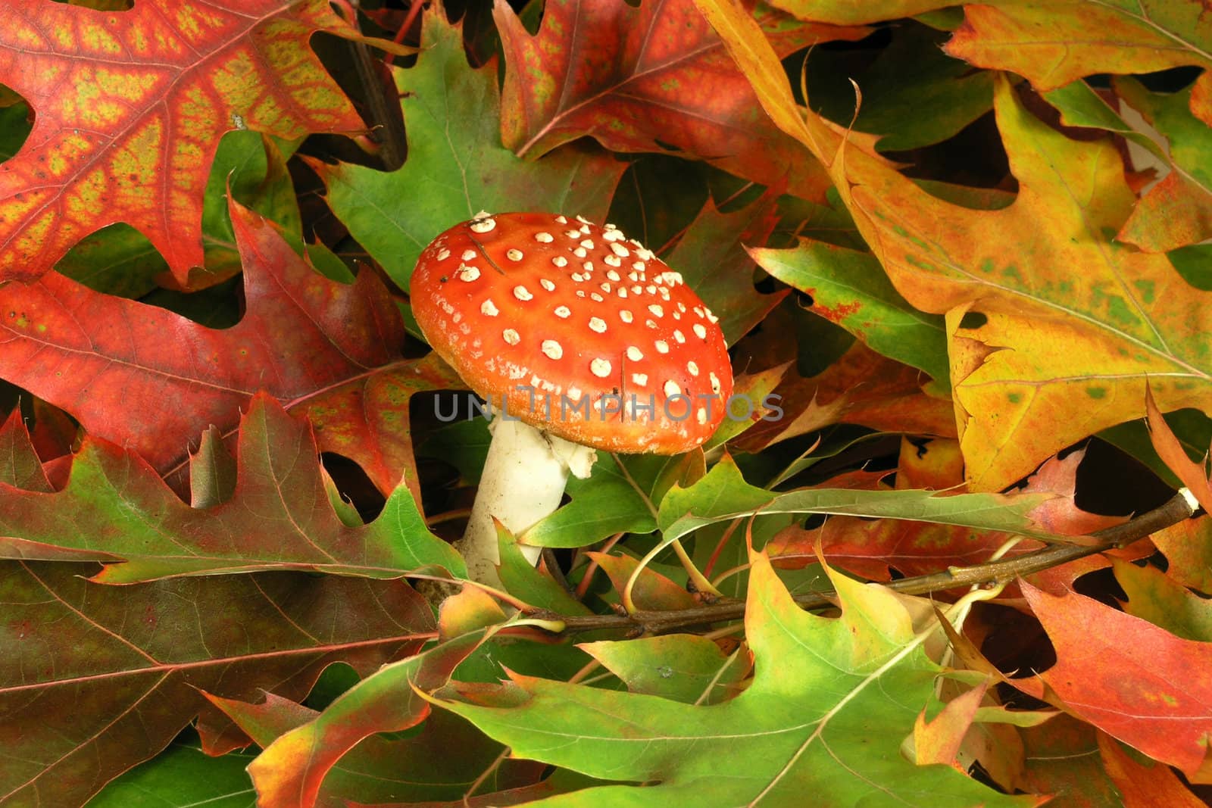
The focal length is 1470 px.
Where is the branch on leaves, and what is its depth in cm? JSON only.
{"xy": [901, 585], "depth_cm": 32.8}
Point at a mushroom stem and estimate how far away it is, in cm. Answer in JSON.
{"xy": [518, 490], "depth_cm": 37.9}
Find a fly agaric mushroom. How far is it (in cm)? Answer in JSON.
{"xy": [566, 355], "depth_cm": 33.2}
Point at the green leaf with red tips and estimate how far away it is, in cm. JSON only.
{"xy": [860, 302], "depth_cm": 36.5}
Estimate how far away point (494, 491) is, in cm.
38.1
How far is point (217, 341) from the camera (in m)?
0.356
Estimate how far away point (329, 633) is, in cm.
33.7
